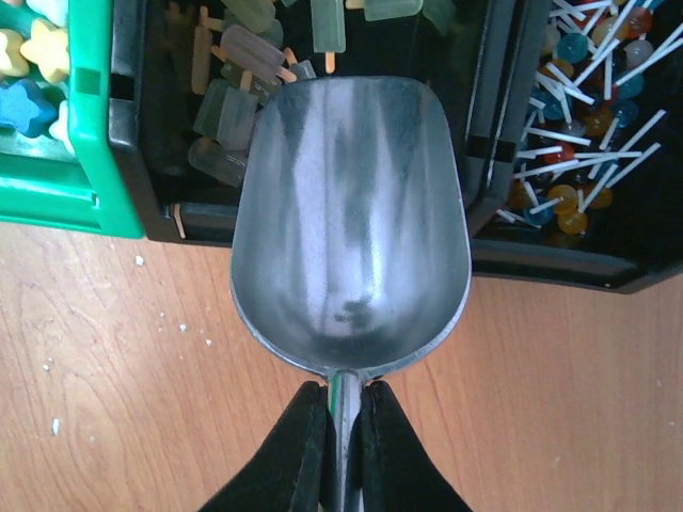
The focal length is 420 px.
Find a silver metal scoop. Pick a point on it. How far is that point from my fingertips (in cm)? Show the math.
Where the fingertips would meet: pixel (346, 403), depth ≈ 9.5 cm
Silver metal scoop: pixel (352, 272), depth ≈ 10.6 cm
Ahead = object depth − fingertip depth = 10.6 − 9.5 = 1.1 cm
Right of the fingertips ≈ 0.2 cm
Down from the fingertips ≈ -2.9 cm
Total distance = √(ahead² + right² + down²) = √(1.1² + 0.2² + (-2.9)²) = 3.1 cm
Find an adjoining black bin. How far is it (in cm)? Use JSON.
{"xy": [480, 68], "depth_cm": 13.5}
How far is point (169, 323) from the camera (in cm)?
21.8
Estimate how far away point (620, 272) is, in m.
0.206
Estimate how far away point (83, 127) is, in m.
0.118
